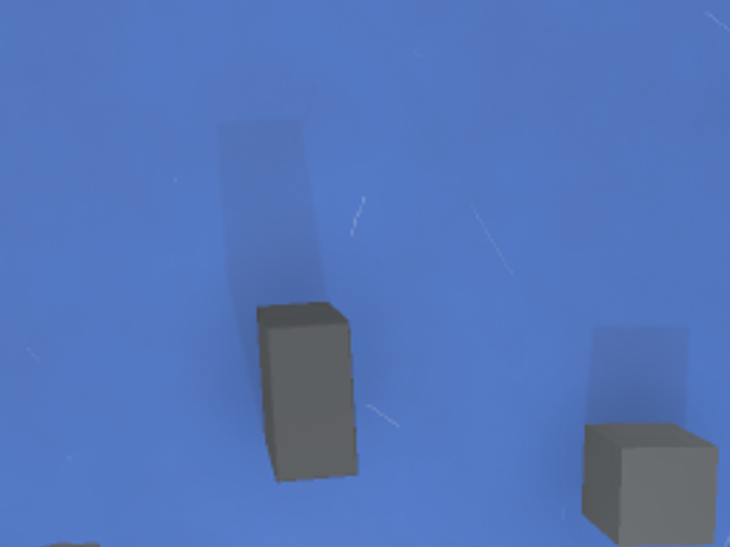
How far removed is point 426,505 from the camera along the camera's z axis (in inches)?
19.46

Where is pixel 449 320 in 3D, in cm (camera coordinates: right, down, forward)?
(3.9, 2.2, 48.7)

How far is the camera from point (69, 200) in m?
0.453

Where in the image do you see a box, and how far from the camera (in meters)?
[306, 391], 0.410 meters

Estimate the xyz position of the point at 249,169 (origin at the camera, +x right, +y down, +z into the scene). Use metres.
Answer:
(-0.053, -0.047, 0.465)

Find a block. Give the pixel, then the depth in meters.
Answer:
(648, 485), 0.464 meters

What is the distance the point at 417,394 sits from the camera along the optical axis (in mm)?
488

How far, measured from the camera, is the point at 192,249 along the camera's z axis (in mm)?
465

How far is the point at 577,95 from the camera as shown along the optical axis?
1.598ft

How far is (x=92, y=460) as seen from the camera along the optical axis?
18.35 inches

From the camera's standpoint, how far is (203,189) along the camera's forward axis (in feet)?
1.518

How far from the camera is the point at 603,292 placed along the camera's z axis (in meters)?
0.498
